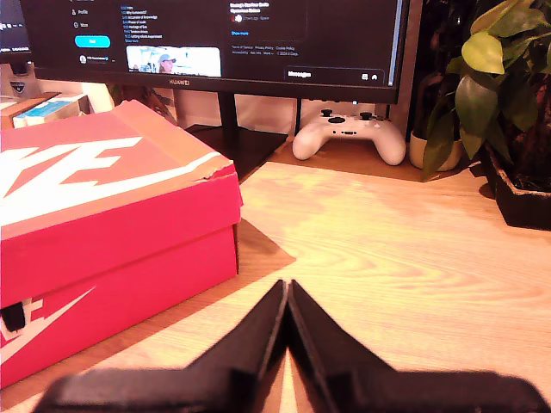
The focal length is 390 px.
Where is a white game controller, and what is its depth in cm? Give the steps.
Position in the image: (328, 126)
Opposite edges: (298, 133), (405, 139)
Size in pixels = sqrt((405 - 298)^2 + (139 - 133)^2) = 107 px
Actual size: about 15.0 cm
Depth = focal length * actual size / size in pixels = 390 * 15.0 / 107 = 54.7 cm
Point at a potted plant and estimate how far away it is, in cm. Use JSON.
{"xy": [498, 109], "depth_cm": 39.0}
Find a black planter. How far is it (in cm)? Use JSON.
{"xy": [525, 208], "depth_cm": 38.7}
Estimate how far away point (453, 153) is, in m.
0.501
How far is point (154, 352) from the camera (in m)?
0.285
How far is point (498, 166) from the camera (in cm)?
43.3
